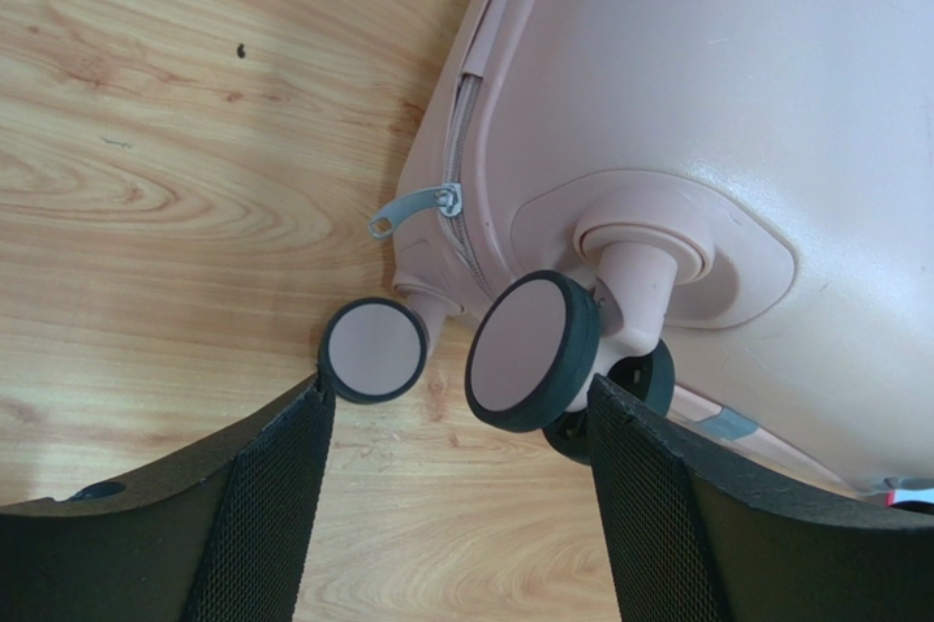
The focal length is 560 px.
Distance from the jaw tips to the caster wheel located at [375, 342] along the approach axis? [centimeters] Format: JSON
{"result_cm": 9.3}
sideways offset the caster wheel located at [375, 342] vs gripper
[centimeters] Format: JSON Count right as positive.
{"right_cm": -4.5}
